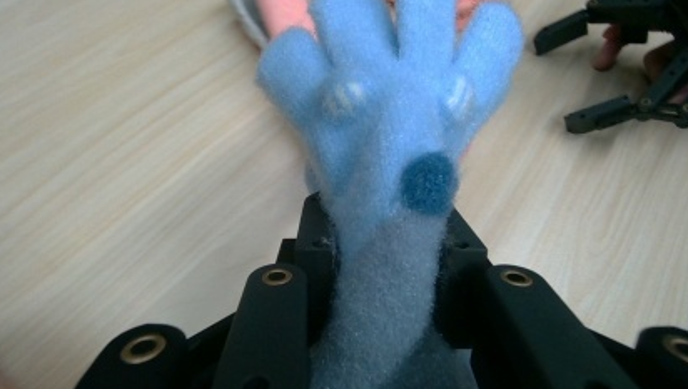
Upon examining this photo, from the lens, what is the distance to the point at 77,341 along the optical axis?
0.181 meters

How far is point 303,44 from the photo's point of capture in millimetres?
95

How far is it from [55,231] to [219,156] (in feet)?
0.330

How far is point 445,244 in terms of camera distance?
81mm

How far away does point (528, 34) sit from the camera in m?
0.333

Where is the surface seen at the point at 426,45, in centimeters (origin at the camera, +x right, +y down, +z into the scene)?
(2.1, -3.7, 9.1)

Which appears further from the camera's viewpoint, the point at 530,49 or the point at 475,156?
the point at 530,49

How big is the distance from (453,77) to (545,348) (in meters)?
0.063

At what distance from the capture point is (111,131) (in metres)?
0.234

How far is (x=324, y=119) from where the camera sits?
9.0 cm

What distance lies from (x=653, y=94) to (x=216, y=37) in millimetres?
313

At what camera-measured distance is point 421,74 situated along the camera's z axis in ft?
0.292

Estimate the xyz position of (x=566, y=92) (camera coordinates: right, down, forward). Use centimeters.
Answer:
(18.9, -8.6, 30.6)

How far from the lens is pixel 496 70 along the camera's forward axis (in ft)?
0.305

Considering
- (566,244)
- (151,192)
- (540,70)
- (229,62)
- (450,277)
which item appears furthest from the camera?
(540,70)

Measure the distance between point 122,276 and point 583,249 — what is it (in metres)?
0.287

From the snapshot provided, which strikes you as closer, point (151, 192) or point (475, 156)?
point (151, 192)

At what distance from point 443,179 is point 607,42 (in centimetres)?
33.0

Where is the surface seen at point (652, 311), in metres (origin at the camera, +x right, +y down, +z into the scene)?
(0.197, 0.075, 0.231)

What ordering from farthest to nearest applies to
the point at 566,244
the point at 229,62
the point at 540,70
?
the point at 540,70 > the point at 229,62 > the point at 566,244

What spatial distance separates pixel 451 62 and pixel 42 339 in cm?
22.7

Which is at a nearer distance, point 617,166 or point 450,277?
point 450,277

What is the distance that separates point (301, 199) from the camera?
0.231m
